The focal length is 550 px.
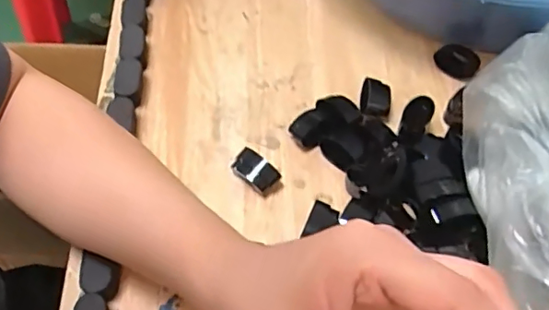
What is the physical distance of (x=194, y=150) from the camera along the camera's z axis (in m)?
0.397

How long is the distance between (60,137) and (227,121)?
13.6cm

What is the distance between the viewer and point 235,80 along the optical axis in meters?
0.431

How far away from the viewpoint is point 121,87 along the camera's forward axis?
0.407m

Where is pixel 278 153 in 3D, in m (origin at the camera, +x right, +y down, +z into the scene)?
(0.003, -0.001, 0.392)

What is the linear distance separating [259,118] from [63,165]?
161 mm

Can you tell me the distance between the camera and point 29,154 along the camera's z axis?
0.995ft

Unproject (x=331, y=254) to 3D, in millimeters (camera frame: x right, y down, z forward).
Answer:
(21, 36, 200)

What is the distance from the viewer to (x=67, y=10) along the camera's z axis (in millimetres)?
1453

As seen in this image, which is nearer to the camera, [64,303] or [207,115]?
[64,303]

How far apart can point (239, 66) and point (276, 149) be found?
3.50 inches

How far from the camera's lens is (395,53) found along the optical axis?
0.457 m

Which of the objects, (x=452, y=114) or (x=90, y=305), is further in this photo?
(x=452, y=114)

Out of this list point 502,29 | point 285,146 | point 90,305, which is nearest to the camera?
point 90,305

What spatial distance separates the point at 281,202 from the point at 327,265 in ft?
0.585

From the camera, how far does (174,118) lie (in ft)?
1.338

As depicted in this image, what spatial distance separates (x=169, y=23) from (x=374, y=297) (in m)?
0.349

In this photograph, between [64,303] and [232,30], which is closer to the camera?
[64,303]

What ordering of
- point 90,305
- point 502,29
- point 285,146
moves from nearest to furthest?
1. point 90,305
2. point 285,146
3. point 502,29

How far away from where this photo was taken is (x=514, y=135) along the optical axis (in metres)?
0.266

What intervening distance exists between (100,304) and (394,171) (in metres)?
0.199

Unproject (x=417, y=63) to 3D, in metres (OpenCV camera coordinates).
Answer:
(0.116, -0.074, 0.452)

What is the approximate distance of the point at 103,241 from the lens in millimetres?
285
